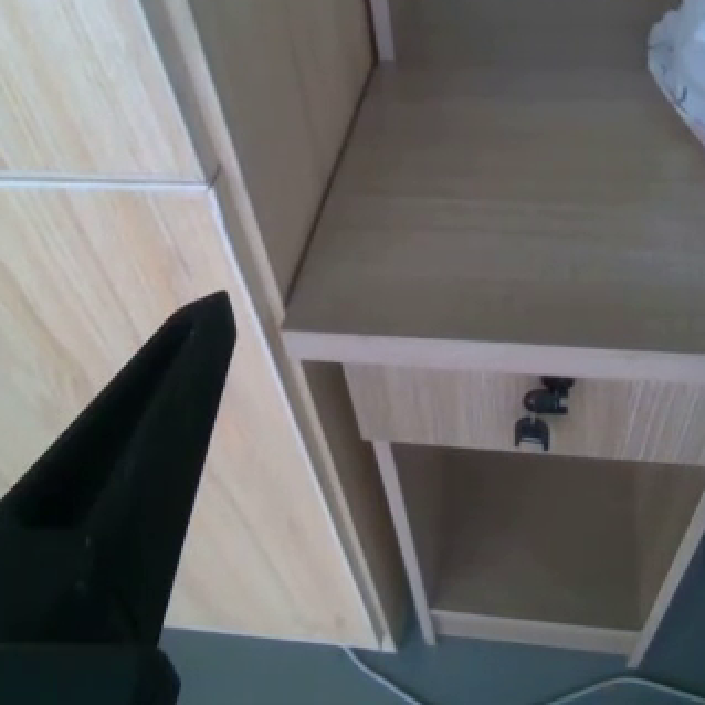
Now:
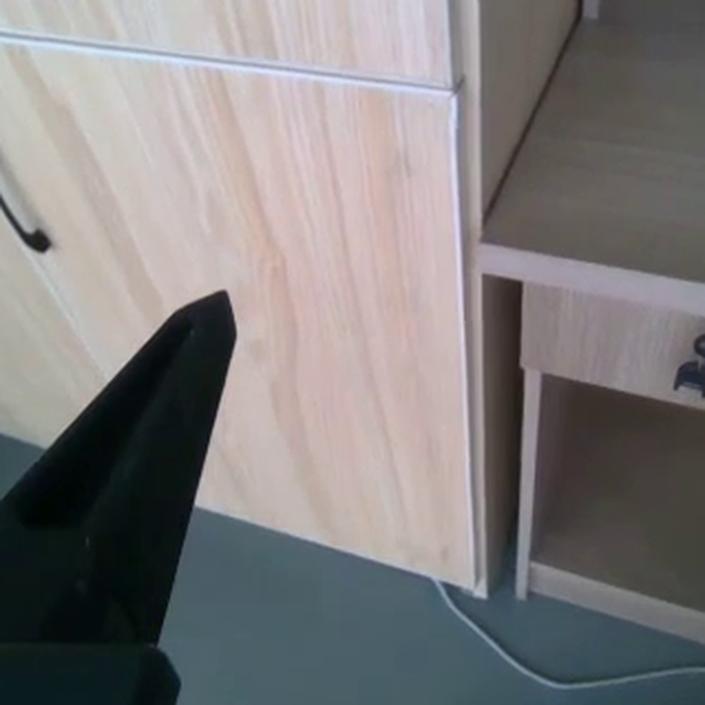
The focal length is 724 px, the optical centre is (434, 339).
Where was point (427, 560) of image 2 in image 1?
[324, 630]
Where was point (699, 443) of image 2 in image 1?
hidden
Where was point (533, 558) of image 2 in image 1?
[433, 607]
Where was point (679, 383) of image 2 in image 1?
[519, 438]
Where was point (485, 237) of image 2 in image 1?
[287, 323]
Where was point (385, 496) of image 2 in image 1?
[262, 579]
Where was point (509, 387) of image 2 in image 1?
[362, 459]
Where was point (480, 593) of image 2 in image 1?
[388, 648]
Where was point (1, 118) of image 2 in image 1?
out of view
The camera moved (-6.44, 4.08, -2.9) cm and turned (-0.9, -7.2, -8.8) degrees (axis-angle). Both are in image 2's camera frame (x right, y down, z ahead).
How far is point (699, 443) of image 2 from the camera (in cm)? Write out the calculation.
In image 1: hidden, so can't triangulate
Depth ≈ 98.2 cm
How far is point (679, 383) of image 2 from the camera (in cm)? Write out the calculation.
In image 1: (519, 438)
Lens distortion: small
With the camera's turn undone = (519, 438) rotated by (0.9, 7.2, 8.8) degrees = (597, 448)
Shift in x = 597 - 679 = -82 px
Pixels from centre = 597 - 434 = 163 px
Depth = (focal length × move right - pixels from centre × move ahead) / shift = (724 × (-6.44) - 163 × (-2.9)) / (-82) = (-4662.56 - (-472.7)) / (-82) = -4189.86 / (-82) = 51.1 cm
